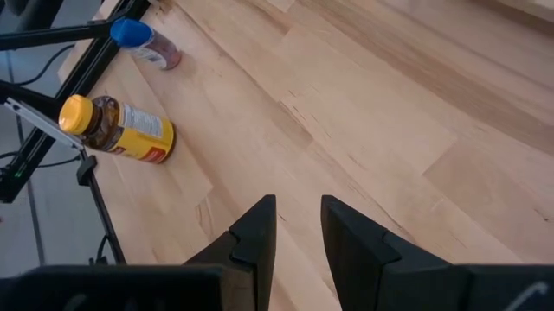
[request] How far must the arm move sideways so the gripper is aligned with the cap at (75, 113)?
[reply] left 0.244 meters
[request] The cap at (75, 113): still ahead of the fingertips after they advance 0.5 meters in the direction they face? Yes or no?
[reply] no
